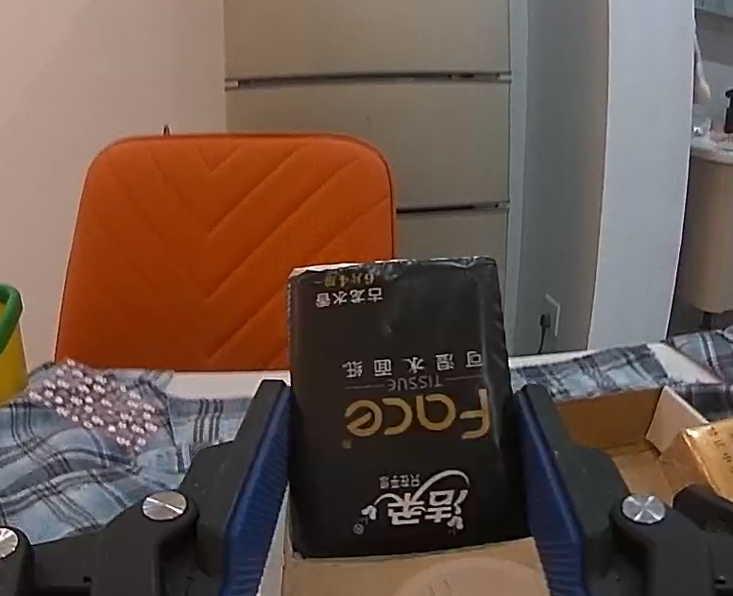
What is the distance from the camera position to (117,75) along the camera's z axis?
4.458 ft

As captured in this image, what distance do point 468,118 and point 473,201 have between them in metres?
0.16

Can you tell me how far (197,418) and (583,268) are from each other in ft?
3.73

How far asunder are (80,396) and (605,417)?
0.34 m

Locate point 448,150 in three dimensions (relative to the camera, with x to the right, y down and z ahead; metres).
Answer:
(0.150, -0.270, 1.036)

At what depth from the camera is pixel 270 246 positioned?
1.680 feet

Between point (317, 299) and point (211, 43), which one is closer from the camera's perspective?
point (317, 299)

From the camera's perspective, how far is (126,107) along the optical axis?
139.3 centimetres

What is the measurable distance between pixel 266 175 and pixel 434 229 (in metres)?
0.62

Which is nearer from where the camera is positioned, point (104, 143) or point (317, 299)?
point (317, 299)

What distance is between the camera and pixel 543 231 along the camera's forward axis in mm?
1528

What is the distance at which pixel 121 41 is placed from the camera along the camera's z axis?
4.360 feet

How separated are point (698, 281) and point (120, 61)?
164.7 cm

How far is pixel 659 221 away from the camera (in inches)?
48.17

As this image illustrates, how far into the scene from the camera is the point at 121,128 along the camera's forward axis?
1410mm

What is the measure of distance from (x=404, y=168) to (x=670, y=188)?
2.150 feet

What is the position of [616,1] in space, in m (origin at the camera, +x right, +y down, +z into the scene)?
(0.532, -0.627, 1.038)

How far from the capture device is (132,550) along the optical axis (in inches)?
2.80

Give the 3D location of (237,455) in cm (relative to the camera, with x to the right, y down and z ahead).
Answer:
(-2.2, 2.7, 9.6)

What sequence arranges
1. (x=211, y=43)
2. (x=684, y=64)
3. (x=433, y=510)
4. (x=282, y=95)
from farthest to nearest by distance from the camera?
(x=211, y=43) → (x=684, y=64) → (x=282, y=95) → (x=433, y=510)

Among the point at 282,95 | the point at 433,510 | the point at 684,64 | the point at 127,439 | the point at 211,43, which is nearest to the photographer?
the point at 433,510

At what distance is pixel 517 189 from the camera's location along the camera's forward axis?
5.376 ft

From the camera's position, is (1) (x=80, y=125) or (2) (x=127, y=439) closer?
(2) (x=127, y=439)
